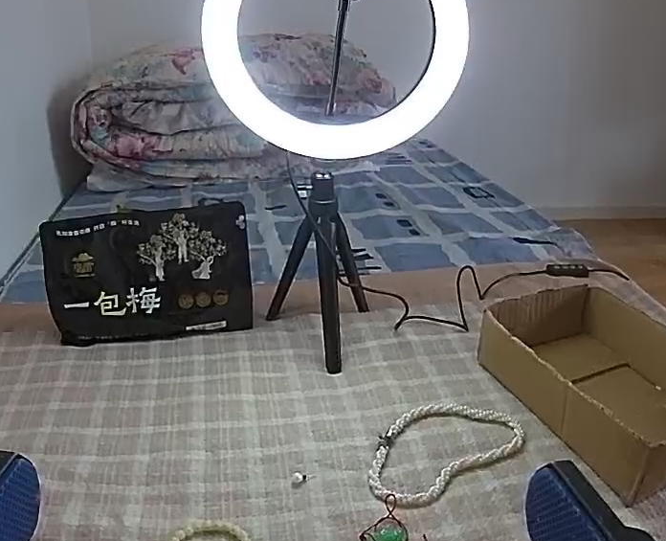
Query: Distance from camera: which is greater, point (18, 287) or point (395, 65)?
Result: point (395, 65)
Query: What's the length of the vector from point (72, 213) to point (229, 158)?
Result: 37.2 cm
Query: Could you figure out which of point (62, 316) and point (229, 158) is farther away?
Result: point (229, 158)
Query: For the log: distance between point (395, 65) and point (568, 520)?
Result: 181.4 cm
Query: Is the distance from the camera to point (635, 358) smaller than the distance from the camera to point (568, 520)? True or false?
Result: false
